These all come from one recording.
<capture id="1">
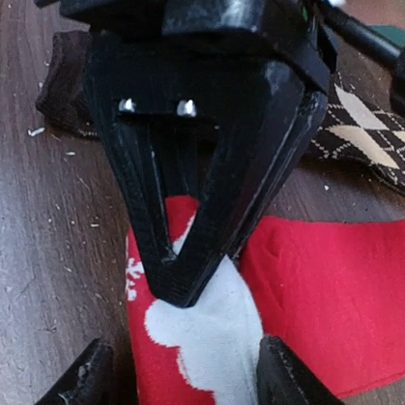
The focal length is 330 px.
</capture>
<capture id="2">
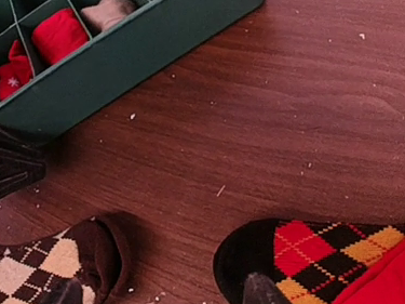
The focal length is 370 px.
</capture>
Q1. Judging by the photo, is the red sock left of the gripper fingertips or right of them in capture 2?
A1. Left

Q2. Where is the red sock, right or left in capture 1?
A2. Right

